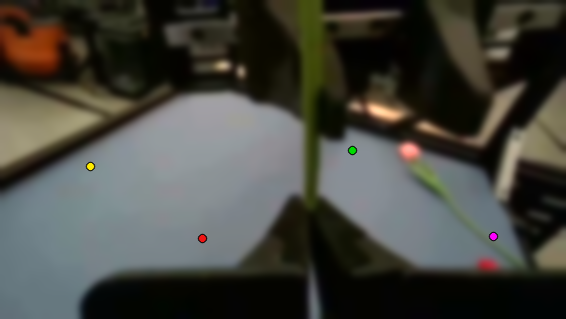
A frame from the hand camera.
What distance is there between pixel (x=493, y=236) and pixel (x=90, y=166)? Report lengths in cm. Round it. 65 centimetres
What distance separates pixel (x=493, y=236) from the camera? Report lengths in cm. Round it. 46 centimetres
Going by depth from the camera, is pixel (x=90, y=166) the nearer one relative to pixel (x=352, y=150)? Yes
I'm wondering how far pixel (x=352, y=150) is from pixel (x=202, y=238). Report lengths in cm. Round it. 37 centimetres
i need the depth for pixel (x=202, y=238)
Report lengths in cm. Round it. 37 centimetres
